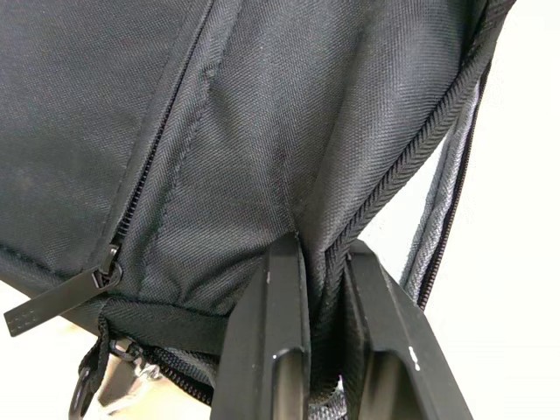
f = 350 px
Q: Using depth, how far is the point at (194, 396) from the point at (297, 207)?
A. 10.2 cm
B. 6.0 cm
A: B. 6.0 cm
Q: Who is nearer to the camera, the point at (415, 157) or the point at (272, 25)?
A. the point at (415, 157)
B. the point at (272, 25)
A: A. the point at (415, 157)
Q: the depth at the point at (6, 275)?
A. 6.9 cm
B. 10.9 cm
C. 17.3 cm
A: B. 10.9 cm
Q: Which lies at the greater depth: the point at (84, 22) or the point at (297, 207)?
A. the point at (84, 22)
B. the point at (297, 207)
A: A. the point at (84, 22)
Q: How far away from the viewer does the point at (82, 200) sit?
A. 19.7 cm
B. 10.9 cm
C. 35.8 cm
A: B. 10.9 cm
